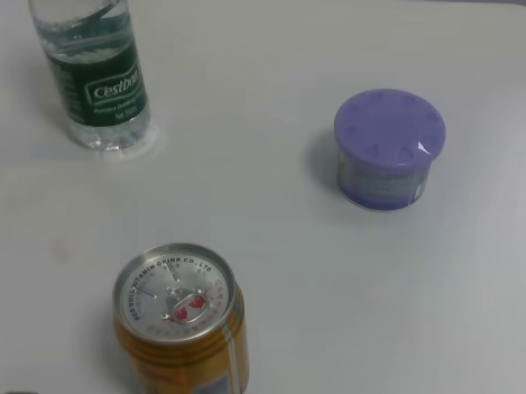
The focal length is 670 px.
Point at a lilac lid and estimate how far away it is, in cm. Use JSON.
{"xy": [388, 129], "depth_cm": 45.7}
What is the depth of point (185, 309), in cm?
32.7
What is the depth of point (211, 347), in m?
0.33
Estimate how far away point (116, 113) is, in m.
0.47
